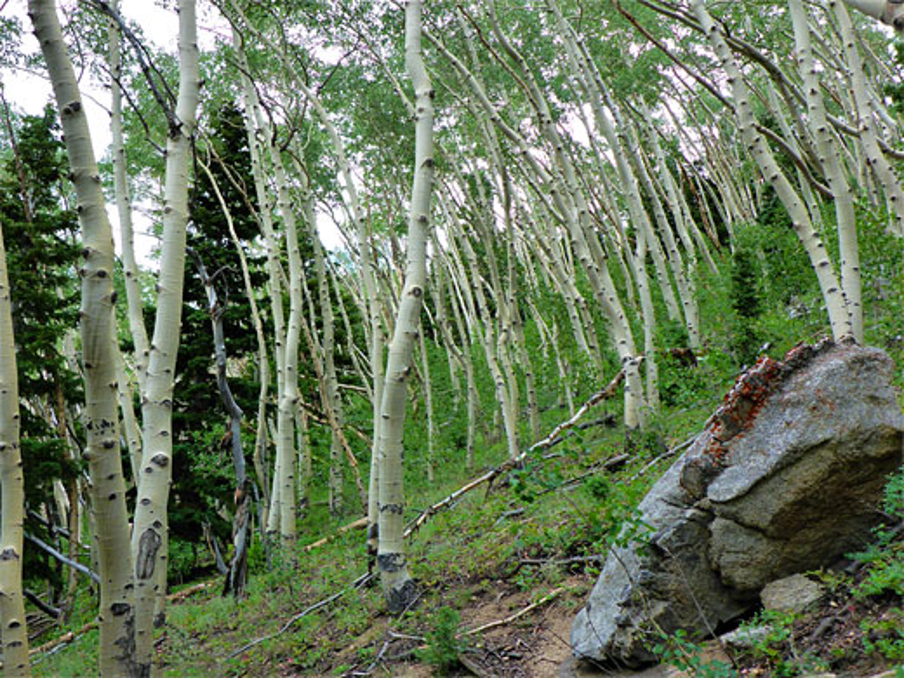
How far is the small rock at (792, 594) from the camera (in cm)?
341.6
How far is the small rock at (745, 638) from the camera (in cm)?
323.5
